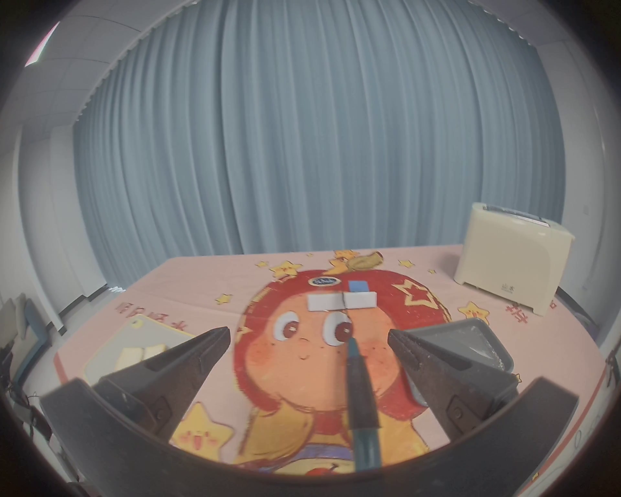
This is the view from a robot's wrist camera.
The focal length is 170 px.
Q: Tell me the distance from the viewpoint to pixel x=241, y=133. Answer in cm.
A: 81.8 centimeters
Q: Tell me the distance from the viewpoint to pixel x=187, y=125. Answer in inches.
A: 30.1 inches
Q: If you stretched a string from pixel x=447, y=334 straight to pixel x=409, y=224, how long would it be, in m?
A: 0.900 meters
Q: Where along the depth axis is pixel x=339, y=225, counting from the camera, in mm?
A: 988 millimeters
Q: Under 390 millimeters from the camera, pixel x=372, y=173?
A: No
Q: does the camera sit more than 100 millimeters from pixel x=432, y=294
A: Yes
